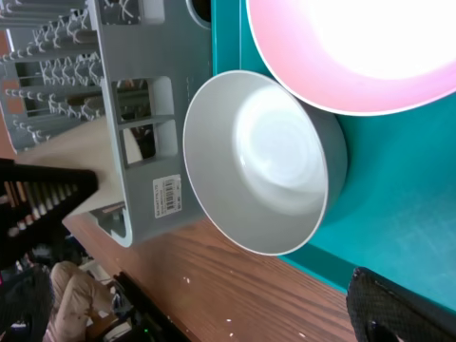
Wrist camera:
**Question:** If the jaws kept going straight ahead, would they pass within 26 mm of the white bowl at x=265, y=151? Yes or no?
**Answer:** No

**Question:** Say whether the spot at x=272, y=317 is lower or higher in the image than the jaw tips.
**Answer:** The spot at x=272, y=317 is lower in the image.

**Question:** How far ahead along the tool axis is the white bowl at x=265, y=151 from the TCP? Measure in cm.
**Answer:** 15.1 cm forward.

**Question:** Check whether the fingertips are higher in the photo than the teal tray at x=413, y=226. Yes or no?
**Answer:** No.

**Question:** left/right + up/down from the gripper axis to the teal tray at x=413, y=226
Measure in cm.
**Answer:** Move 12.1 cm right and 3.0 cm down.

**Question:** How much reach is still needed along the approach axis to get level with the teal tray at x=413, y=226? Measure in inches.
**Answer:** Close to 2.9 in.

